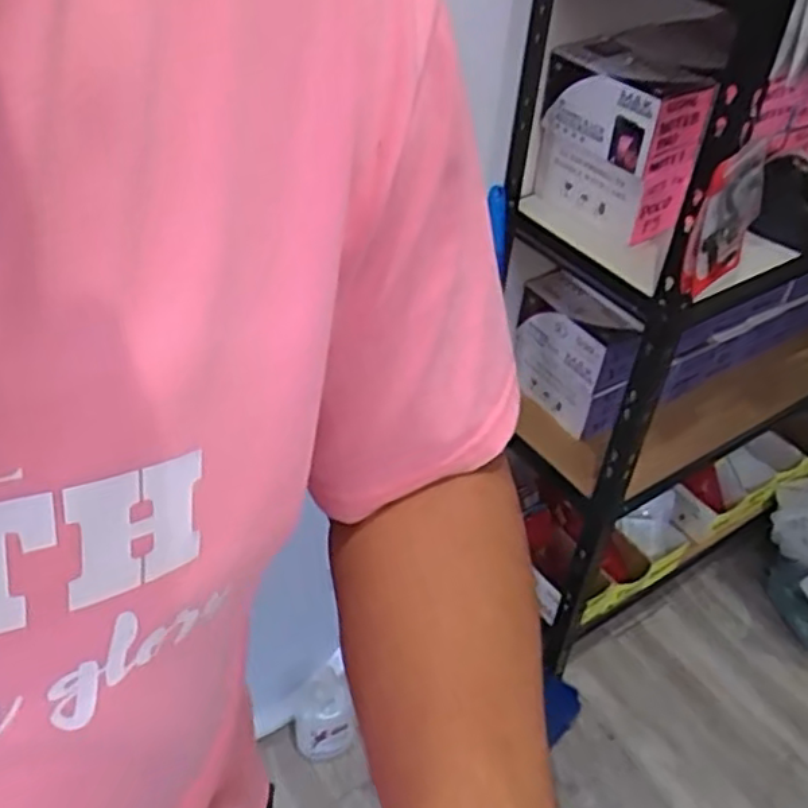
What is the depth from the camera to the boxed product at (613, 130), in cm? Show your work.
Opposite edges: (669, 70), (619, 244)
Actual size parallel to the image plane ≈ 21.6 cm
Size in pixels = √((669 − 619)² + (244 − 70)²) = 181 px
Focal length ≈ 810 px
Distance from the camera = focal length × actual size ÷ size in pixels = 810 × 21.6 ÷ 181 = 96.7 cm
